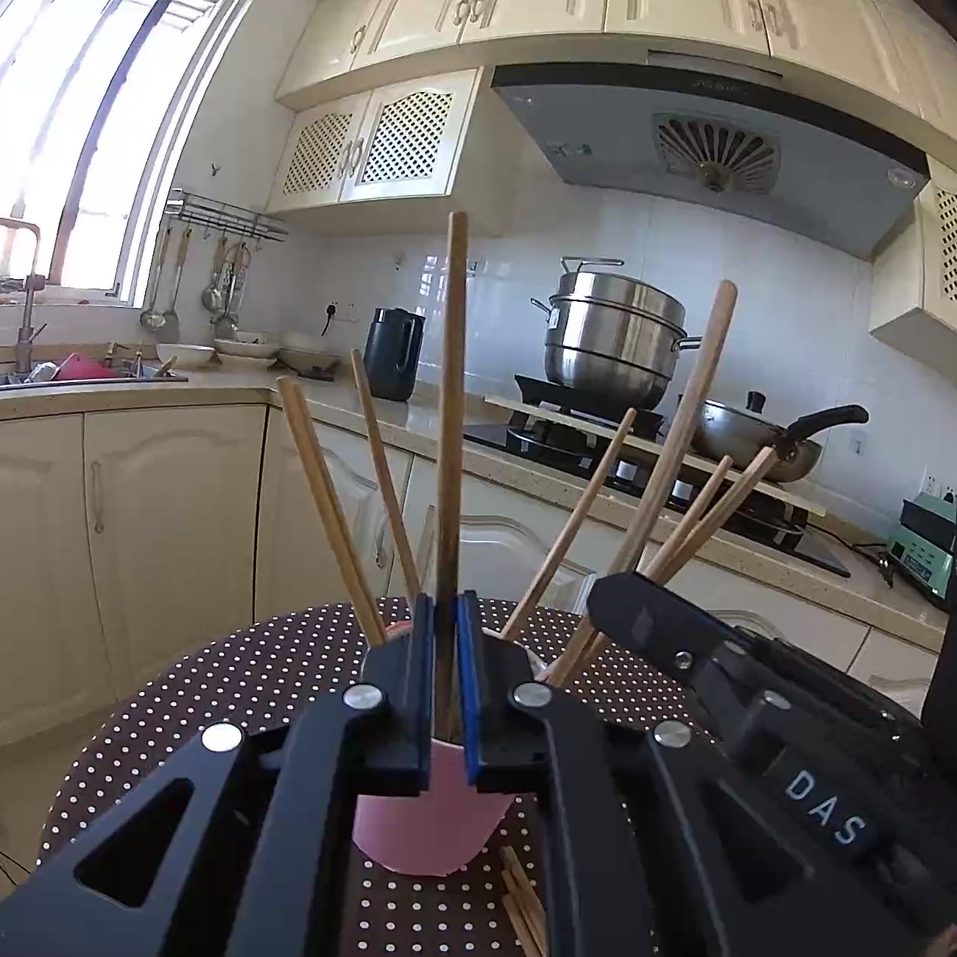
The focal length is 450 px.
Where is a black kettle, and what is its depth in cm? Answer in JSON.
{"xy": [394, 354], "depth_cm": 109.0}
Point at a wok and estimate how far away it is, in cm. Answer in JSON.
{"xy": [753, 435], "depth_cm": 61.8}
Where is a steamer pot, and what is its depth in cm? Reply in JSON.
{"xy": [613, 339], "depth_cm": 76.6}
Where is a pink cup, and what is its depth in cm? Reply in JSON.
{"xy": [429, 825], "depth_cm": 14.9}
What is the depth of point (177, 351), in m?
1.037
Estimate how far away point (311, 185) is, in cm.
116.9
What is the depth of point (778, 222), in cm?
77.3
